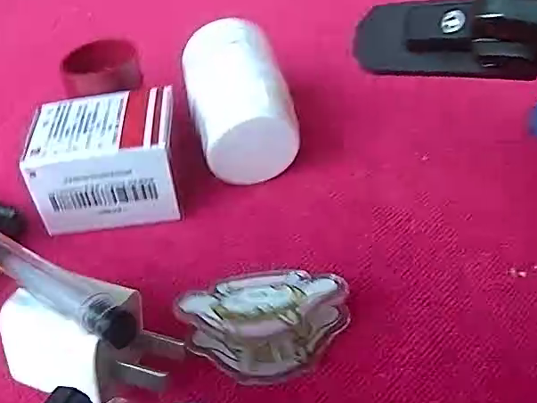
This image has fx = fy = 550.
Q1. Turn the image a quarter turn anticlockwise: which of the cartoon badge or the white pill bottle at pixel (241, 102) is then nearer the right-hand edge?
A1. the cartoon badge

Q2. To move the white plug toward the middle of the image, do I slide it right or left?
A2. right

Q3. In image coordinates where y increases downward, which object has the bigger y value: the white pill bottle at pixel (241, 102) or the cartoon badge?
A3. the cartoon badge

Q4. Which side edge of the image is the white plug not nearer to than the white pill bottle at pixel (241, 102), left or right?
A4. right

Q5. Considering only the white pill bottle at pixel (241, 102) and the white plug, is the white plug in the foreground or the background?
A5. the foreground

